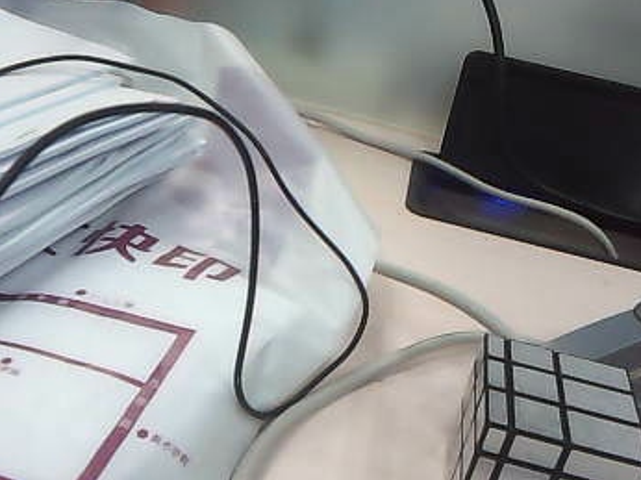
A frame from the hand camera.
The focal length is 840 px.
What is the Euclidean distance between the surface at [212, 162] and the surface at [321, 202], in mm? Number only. 76
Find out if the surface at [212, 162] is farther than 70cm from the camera No
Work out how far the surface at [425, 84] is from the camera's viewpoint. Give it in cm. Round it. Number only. 66
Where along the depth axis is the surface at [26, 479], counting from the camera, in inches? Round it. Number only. 10
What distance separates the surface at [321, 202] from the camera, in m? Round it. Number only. 0.43
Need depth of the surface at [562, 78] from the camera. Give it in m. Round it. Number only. 0.62
